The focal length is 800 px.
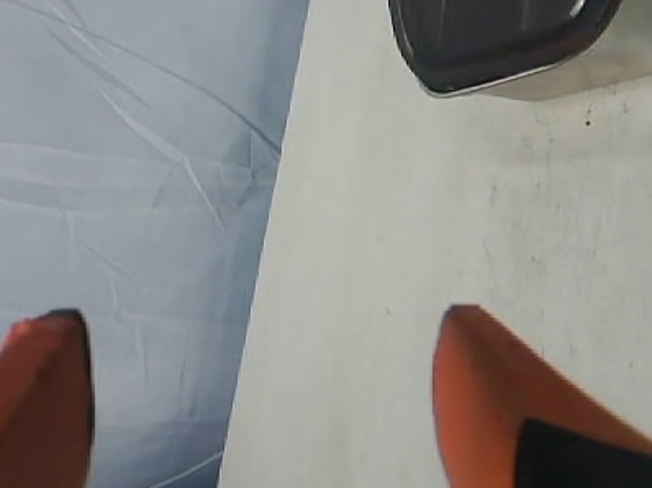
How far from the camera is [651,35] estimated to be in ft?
1.088

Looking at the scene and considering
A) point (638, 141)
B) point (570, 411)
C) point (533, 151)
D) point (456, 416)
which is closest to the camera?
point (570, 411)

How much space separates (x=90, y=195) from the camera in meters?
0.737

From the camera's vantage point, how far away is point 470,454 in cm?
10.8

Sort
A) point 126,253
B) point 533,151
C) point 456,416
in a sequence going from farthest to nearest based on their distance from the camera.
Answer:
point 126,253 → point 533,151 → point 456,416

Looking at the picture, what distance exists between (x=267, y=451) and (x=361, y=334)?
0.167 metres

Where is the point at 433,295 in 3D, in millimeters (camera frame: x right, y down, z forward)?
(64, 30, 500)

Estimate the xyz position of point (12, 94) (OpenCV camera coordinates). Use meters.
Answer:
(-0.280, -0.133, 0.693)

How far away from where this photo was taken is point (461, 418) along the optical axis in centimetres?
11.2

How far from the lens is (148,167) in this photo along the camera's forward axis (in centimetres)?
75.8

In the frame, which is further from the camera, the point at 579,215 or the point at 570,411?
the point at 579,215

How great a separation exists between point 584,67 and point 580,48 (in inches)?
1.17

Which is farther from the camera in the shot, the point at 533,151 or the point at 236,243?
the point at 236,243

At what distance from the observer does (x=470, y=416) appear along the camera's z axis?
107 millimetres

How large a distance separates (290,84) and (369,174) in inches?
9.96

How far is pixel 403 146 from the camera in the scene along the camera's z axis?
557mm

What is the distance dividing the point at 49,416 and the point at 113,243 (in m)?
0.674

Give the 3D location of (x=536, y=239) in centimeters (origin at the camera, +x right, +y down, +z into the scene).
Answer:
(10.7, -0.3, 42.6)

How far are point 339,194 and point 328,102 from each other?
9.3 cm

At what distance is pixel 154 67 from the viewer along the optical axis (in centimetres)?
74.8

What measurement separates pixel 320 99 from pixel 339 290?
7.20 inches

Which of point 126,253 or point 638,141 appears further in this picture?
point 126,253

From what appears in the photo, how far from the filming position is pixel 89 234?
74.1 cm
